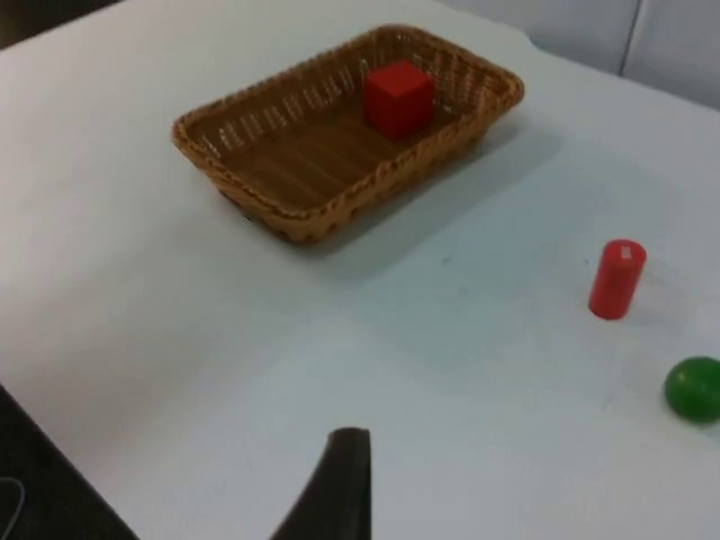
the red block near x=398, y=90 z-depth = 0.633 m.
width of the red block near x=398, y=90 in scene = 0.066 m.
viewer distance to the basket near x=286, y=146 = 0.669 m.
